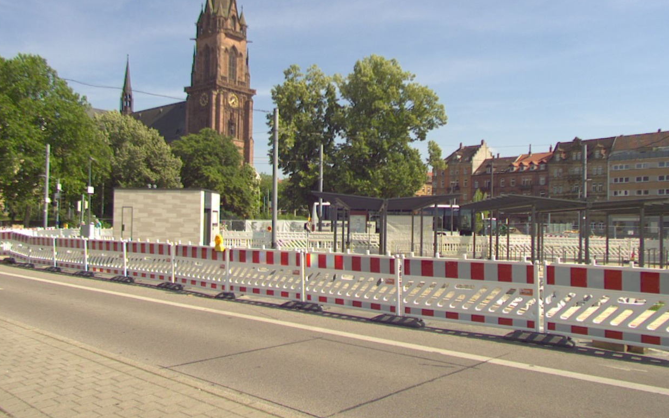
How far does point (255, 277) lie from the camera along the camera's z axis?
50.9 feet

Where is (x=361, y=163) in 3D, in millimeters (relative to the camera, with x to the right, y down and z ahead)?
(3080, -5074, 61403)

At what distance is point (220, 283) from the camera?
1417 centimetres

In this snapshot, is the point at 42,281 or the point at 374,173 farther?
the point at 374,173

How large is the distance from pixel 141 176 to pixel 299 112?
77.3ft

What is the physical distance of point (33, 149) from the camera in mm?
58716

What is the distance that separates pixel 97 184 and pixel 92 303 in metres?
61.8

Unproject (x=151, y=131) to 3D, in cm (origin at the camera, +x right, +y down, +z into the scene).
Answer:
(-2623, -1082, 7590)

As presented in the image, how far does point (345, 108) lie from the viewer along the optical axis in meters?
68.6

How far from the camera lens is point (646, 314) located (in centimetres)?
1005

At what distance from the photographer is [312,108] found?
67.4 m

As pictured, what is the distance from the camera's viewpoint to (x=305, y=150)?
60.0 metres

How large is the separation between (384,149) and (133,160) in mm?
33347

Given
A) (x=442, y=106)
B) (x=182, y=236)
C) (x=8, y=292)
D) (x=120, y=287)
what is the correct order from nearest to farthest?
(x=8, y=292) < (x=120, y=287) < (x=182, y=236) < (x=442, y=106)

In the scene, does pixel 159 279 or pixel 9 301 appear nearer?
pixel 9 301

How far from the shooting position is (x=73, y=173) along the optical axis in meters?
61.3

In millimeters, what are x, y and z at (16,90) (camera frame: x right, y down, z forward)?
(-35467, -12833, 58313)

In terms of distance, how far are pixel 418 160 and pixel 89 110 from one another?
40.7 m

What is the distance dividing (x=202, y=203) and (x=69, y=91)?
51.3m

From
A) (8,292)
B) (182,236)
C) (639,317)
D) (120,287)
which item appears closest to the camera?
(639,317)

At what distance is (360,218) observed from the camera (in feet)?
123

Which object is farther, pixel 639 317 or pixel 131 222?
pixel 131 222

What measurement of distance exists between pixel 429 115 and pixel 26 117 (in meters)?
45.9
